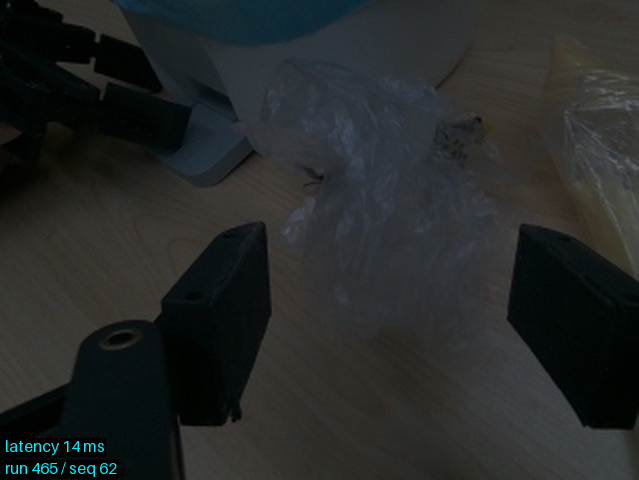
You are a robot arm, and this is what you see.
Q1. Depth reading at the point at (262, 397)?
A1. 0.155 m

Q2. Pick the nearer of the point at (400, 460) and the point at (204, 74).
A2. the point at (400, 460)

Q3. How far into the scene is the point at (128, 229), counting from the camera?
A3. 0.222 m

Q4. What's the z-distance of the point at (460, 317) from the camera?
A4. 0.155 m

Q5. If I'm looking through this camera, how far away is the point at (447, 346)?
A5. 0.152 m

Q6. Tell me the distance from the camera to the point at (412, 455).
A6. 0.134 m

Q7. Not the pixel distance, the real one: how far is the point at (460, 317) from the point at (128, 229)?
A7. 0.164 m

